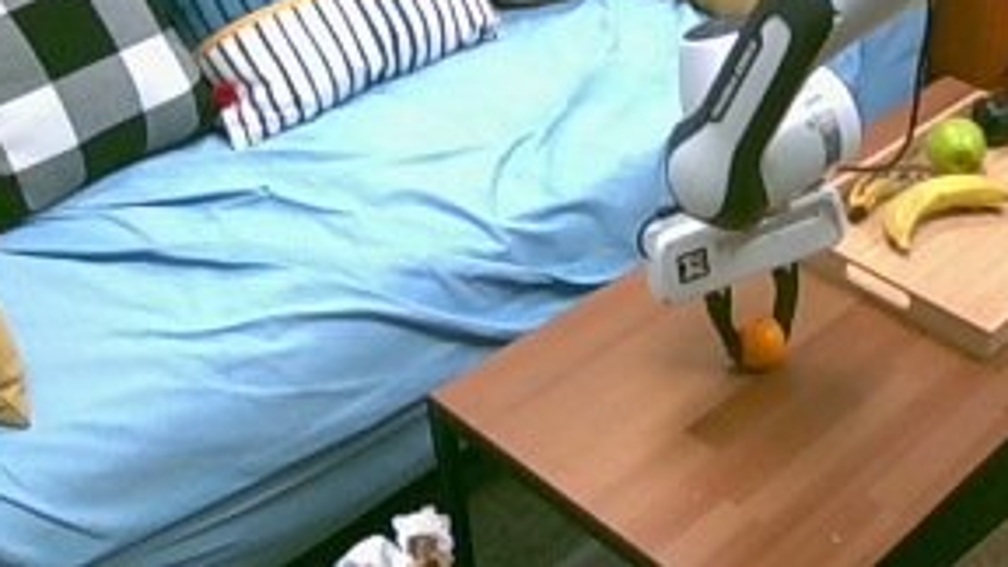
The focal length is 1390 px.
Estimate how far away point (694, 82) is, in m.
1.208
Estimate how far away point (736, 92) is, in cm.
106.8
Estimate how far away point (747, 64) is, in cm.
105.2
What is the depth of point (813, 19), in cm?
100.1
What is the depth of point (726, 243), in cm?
130.1
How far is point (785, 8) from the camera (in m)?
1.011
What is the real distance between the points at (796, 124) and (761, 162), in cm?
6.5
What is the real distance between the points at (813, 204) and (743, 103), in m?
0.277
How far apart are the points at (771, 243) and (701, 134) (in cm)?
23.9
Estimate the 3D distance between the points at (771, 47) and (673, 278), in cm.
32.3
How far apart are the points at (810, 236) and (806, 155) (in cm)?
20.6
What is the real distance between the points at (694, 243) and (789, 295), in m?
0.133
